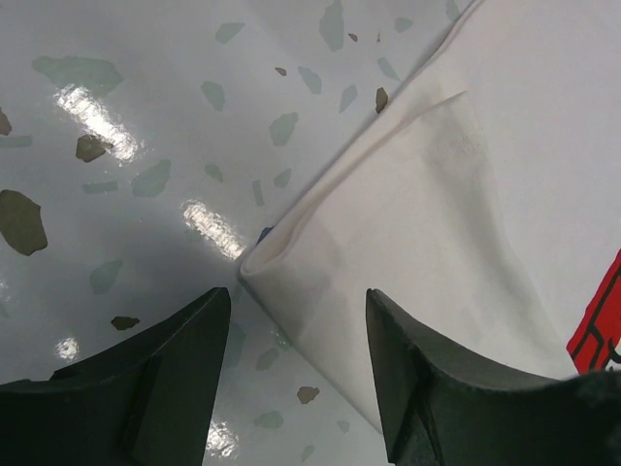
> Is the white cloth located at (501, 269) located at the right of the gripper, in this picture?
Yes
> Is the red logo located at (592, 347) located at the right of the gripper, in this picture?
Yes
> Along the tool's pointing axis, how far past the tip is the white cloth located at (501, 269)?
0.056 m along the approach axis.
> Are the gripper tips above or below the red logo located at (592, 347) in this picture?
In the picture, the gripper tips are above the red logo located at (592, 347).
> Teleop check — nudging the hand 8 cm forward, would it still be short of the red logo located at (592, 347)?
No
